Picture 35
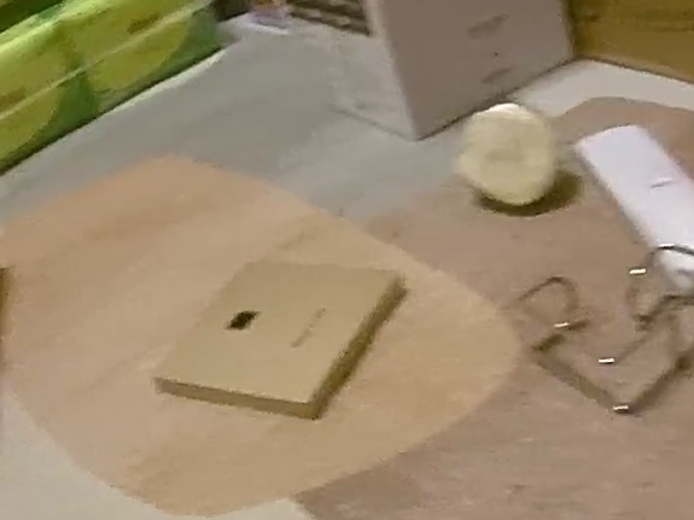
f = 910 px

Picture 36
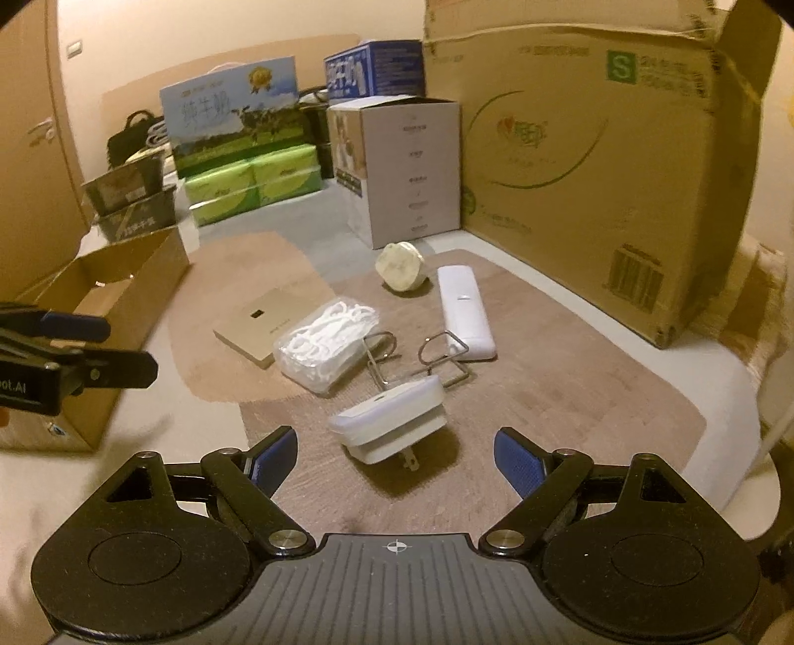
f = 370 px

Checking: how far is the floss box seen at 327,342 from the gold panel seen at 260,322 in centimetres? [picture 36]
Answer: I get 9.9 cm.
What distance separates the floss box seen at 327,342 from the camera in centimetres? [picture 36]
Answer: 28.2 cm.
